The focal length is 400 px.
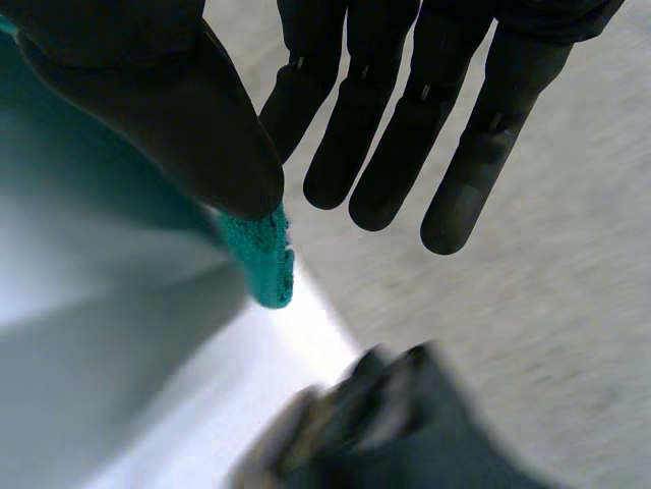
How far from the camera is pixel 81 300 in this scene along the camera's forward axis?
255 millimetres

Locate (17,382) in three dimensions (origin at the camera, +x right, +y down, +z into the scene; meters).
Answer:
(-0.149, 0.069, 0.195)

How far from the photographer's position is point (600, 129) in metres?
0.53

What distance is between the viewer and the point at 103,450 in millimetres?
211

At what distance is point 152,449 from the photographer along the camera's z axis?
23.6 cm

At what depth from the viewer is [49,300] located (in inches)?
9.24

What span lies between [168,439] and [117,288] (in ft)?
0.36

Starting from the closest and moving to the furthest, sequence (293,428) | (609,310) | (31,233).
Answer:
(31,233) < (293,428) < (609,310)

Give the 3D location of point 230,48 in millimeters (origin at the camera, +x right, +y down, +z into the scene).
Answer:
(-144, -303, 626)

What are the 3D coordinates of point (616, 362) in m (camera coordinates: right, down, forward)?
(0.410, 0.168, 0.551)

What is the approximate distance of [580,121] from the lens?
1.749 feet

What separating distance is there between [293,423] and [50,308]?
20.8 centimetres

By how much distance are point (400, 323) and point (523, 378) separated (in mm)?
192

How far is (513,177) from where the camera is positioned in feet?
1.83

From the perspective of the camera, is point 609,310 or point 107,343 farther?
point 609,310

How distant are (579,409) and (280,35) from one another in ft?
2.31

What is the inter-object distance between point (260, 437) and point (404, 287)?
0.34 meters

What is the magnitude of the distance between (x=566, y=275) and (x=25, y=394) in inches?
23.83

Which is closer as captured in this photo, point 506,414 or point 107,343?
point 107,343

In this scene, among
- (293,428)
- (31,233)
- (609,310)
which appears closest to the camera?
(31,233)

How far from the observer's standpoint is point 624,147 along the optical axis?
1.723ft

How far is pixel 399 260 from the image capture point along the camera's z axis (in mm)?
602
